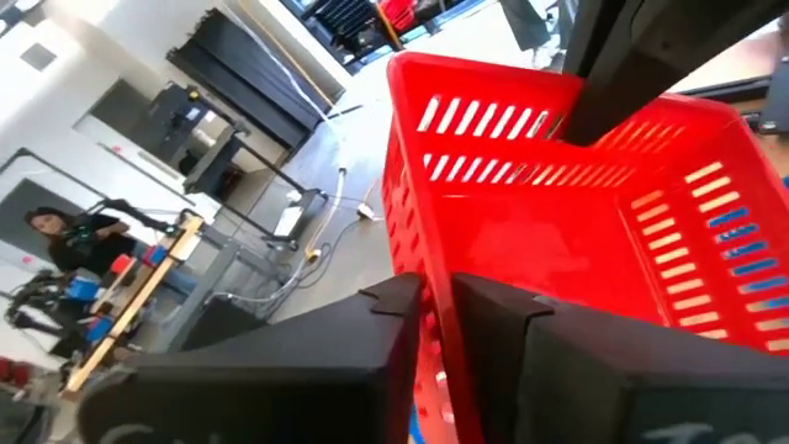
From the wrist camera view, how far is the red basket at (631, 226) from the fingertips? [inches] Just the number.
5.8
